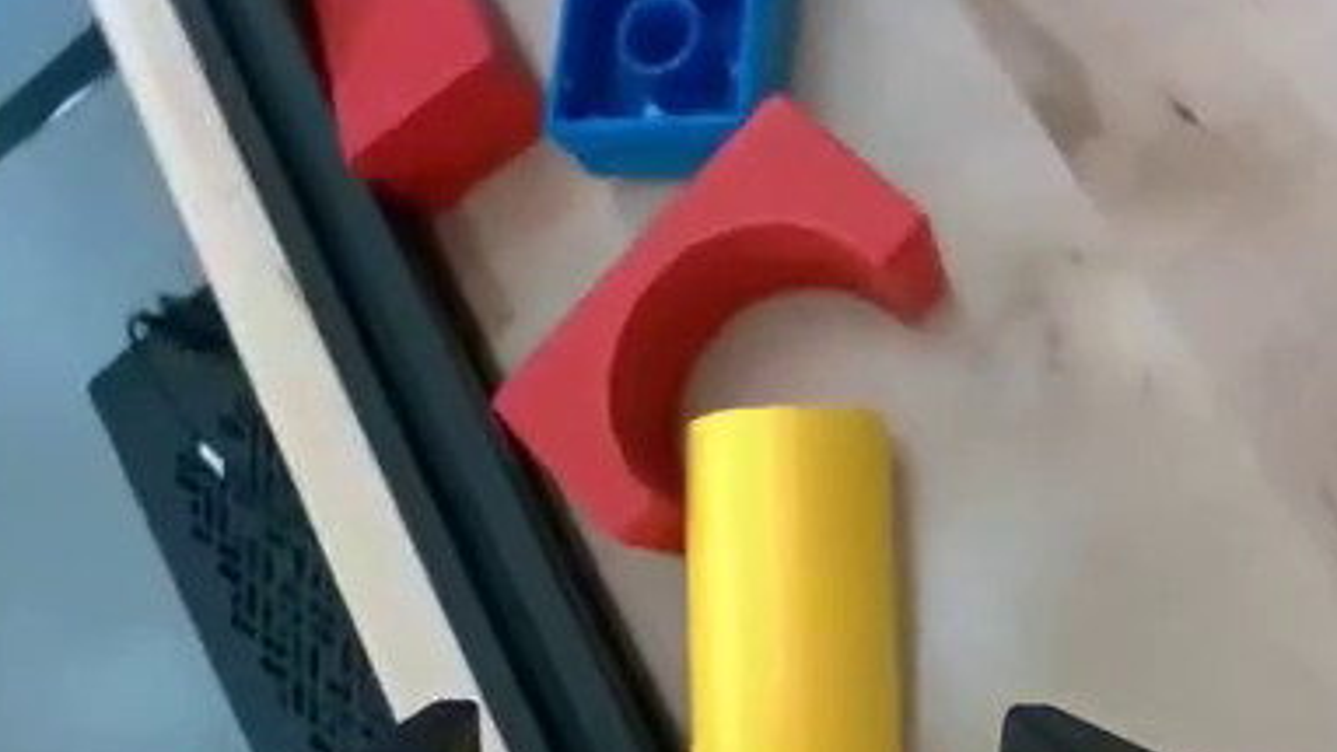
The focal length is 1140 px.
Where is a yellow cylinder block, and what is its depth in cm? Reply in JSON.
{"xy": [789, 634], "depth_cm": 15.0}
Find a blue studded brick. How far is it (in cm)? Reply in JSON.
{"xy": [677, 33], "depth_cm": 17.4}
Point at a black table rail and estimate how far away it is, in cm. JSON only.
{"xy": [446, 571], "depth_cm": 17.8}
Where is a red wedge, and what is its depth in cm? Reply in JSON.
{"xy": [418, 47], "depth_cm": 18.4}
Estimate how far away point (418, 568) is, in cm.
18.7
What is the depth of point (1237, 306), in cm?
15.9
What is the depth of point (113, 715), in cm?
129.4
